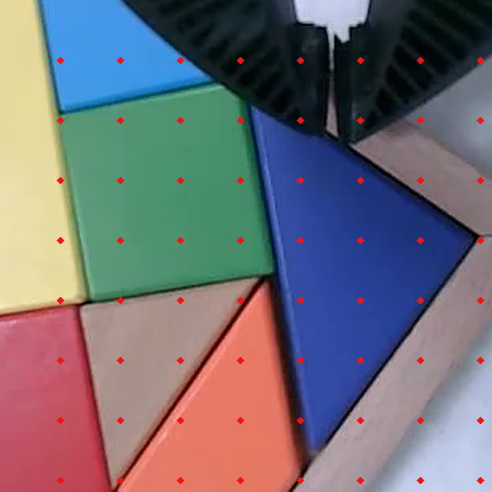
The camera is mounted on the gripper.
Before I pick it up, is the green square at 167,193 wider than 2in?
no
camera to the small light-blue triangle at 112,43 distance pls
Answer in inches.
about 5.1in
